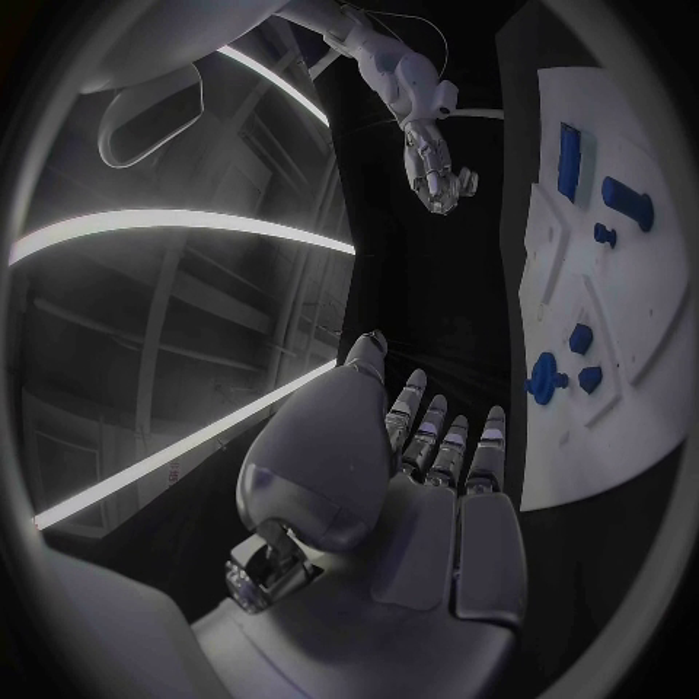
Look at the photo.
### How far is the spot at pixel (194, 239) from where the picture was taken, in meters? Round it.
1.50 meters

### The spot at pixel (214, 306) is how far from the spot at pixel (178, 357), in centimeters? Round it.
60 centimeters

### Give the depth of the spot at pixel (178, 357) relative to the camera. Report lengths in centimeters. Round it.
162 centimeters

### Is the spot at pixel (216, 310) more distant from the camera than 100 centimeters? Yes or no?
Yes

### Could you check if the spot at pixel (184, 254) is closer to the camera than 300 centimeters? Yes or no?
Yes

